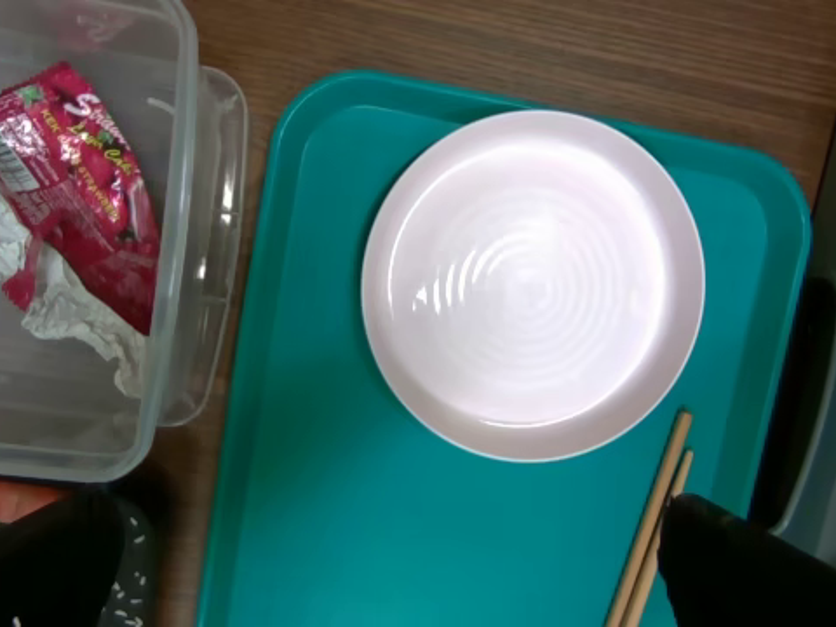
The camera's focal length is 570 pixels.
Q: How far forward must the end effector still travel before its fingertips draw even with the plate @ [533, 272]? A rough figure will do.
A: 22 cm from the fingertips.
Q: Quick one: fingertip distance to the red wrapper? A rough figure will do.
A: Roughly 27 cm.
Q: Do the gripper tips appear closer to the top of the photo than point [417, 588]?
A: Yes.
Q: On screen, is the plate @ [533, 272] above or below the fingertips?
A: In the photo, the plate @ [533, 272] is above the fingertips.
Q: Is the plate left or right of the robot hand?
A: My answer: right.
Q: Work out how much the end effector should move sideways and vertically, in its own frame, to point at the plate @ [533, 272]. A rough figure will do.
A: Go 8 cm right and 5 cm down.
